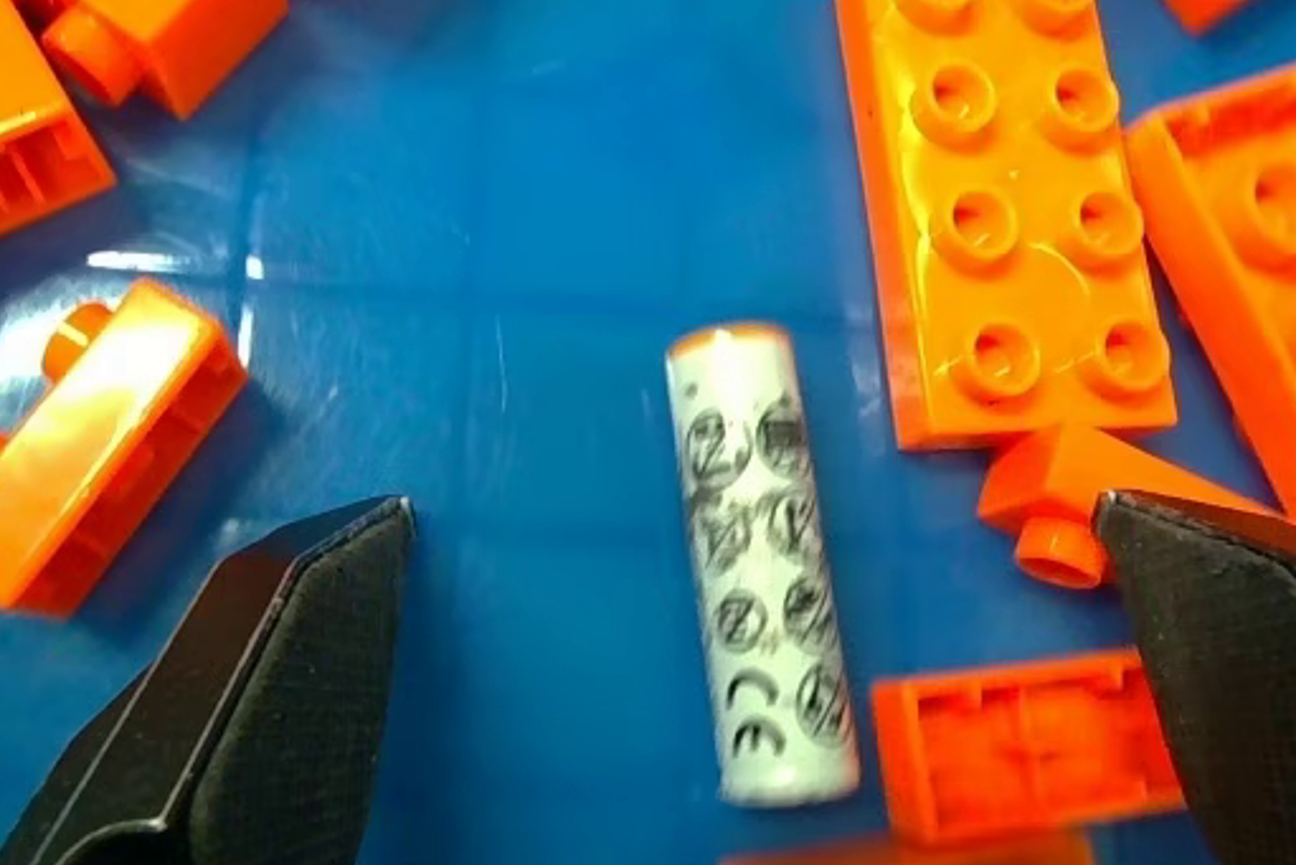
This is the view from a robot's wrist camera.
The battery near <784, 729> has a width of 14 mm.
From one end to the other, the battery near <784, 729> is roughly 49 mm.
